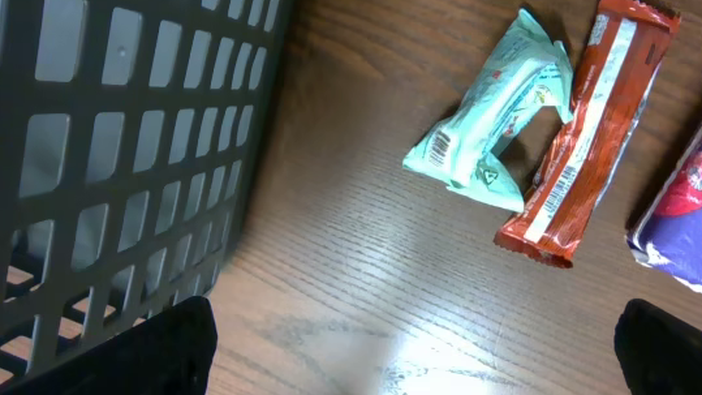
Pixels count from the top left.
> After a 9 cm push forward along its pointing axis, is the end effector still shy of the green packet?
yes
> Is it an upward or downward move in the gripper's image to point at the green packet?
up
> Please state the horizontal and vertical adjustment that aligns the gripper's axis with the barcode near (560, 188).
right: 9.2 cm / down: 5.1 cm
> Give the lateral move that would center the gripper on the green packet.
right: 6.3 cm
